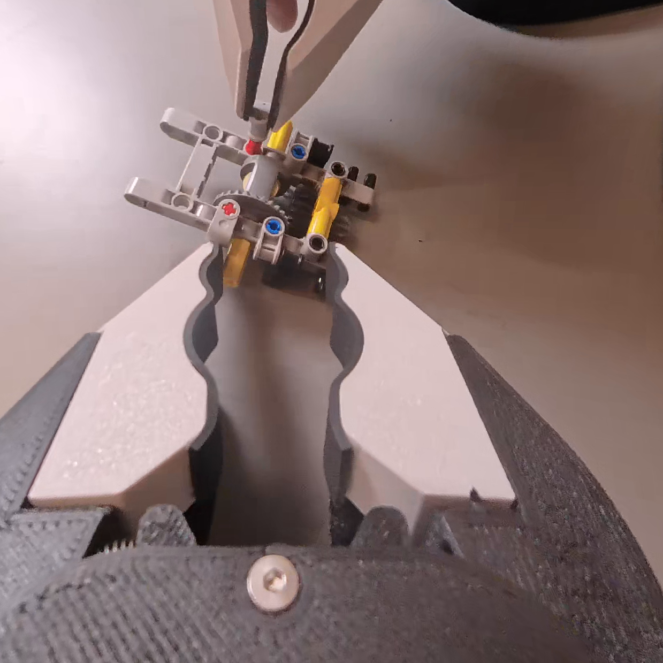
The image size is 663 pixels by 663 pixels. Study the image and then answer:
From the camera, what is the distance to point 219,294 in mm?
124

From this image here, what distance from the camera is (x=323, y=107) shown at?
0.190 m

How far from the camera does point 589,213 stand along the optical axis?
200 millimetres

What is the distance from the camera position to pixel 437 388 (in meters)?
0.086

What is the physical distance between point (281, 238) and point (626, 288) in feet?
0.474

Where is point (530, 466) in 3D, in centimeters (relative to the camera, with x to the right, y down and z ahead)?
(3.0, 2.0, 7.5)

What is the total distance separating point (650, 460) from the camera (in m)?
0.173

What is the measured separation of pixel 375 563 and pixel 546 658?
1.8 centimetres

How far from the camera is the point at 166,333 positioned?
0.297 ft

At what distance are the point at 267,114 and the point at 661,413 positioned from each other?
17.9cm

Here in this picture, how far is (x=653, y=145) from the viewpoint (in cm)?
21.8

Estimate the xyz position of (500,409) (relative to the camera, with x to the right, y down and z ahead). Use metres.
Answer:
(0.029, 0.013, 0.084)

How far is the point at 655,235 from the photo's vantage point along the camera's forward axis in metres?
0.203

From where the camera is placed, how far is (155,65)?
18.0 cm

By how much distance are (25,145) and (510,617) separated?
21.0 cm

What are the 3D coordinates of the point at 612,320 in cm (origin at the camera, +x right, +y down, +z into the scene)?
(10.8, -0.6, 18.6)
